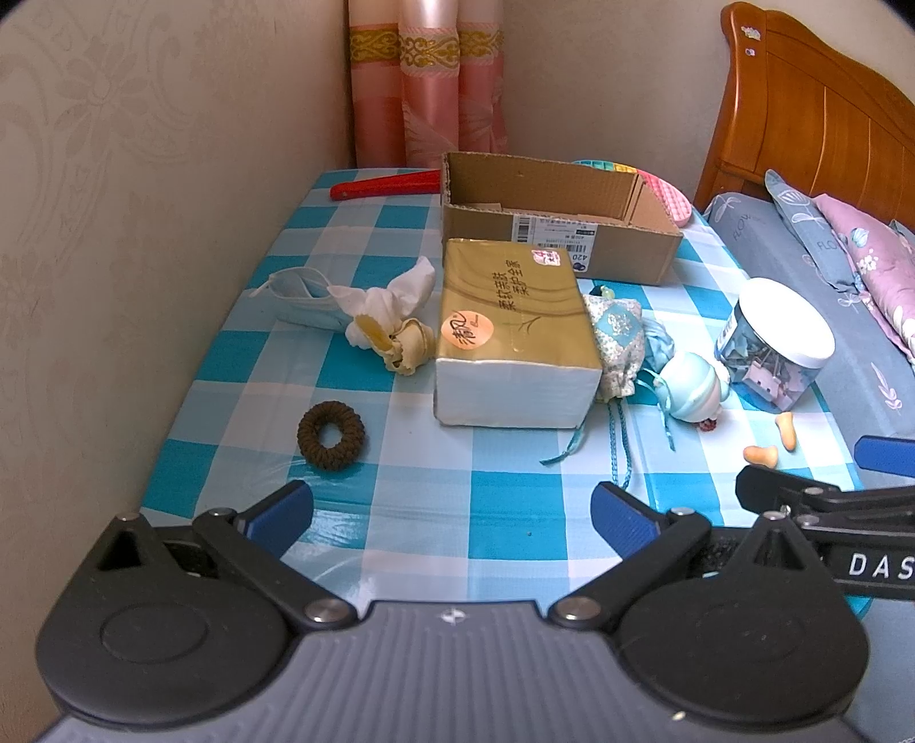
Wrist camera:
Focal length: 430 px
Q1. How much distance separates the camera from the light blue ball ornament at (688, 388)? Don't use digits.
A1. twenty-five centimetres

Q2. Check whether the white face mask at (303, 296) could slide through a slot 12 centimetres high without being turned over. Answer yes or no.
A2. yes

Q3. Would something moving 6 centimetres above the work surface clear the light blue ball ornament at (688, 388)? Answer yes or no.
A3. yes

